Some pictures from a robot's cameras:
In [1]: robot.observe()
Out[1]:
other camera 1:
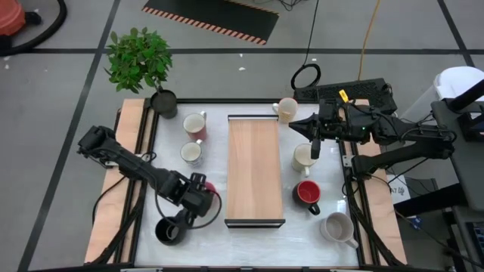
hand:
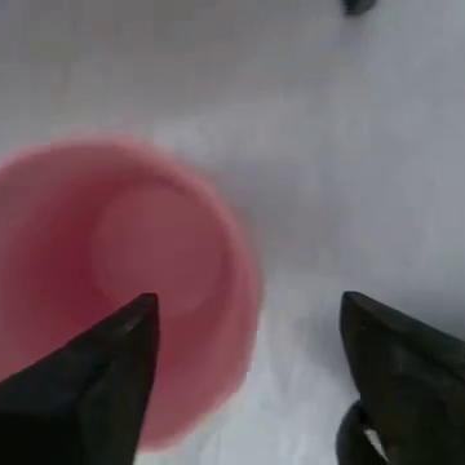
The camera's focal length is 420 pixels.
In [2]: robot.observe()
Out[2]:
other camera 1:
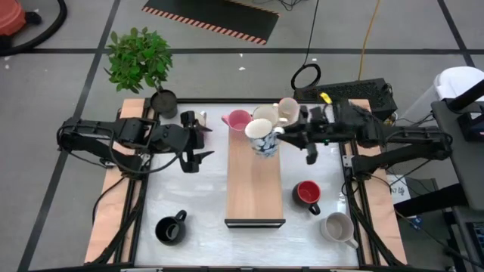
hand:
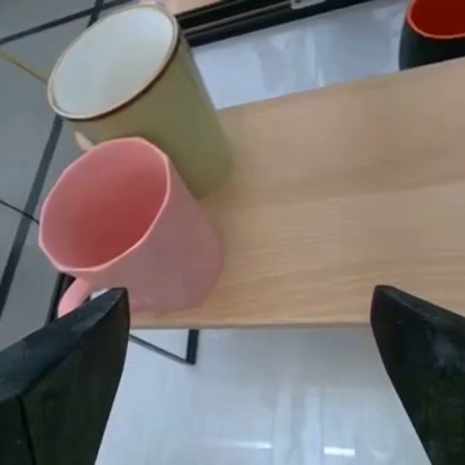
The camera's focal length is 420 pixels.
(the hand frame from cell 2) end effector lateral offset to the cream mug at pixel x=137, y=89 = 5.7 cm left
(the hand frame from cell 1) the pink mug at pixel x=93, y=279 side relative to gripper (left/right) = left
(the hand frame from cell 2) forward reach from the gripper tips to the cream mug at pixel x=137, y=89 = 15.7 cm
